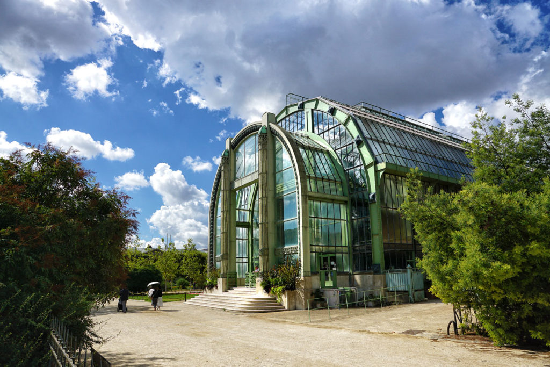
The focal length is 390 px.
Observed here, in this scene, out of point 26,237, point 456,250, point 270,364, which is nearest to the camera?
point 26,237

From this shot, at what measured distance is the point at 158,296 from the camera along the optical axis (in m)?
25.8

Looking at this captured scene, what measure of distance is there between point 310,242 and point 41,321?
803 inches

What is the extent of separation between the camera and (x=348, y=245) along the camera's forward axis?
95.8ft

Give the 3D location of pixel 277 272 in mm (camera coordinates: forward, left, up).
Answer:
(26188, -198, -5934)

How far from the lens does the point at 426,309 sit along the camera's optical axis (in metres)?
20.9

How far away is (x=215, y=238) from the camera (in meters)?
37.6

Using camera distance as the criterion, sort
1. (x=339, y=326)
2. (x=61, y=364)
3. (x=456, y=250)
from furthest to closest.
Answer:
1. (x=339, y=326)
2. (x=456, y=250)
3. (x=61, y=364)

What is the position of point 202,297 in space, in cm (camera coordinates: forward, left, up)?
(3083, 574, -898)

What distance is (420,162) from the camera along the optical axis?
32969mm

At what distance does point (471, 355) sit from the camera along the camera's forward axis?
34.1 ft

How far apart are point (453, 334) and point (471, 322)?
0.77 metres

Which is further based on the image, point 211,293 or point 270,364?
point 211,293

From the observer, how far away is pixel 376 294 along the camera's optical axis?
26656 mm

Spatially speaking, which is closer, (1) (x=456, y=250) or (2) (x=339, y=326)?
(1) (x=456, y=250)

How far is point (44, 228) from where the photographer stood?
836 centimetres

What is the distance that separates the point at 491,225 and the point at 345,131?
72.0ft

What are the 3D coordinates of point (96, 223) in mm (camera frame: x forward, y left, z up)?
(10234, 4673, -1054)

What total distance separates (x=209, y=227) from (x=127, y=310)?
44.3ft

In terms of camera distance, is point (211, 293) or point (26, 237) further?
point (211, 293)

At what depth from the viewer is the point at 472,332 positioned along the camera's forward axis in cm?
1343

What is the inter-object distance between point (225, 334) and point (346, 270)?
1554cm

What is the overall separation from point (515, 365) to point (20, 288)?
11.1 metres
